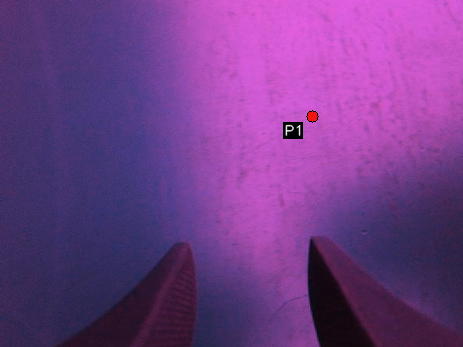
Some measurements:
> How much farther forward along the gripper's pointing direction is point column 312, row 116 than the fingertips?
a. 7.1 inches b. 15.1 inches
a
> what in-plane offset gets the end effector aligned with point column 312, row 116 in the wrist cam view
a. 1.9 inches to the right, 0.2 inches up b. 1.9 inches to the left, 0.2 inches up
a
